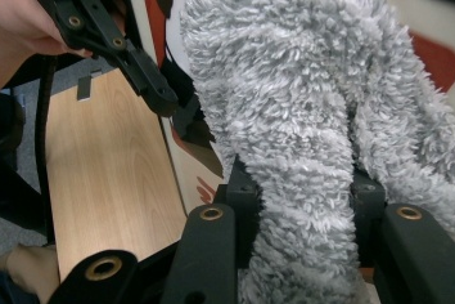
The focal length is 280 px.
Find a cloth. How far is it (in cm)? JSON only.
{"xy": [301, 116], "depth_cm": 7.7}
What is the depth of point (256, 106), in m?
0.08
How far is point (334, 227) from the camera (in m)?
0.07
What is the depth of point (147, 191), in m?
0.37
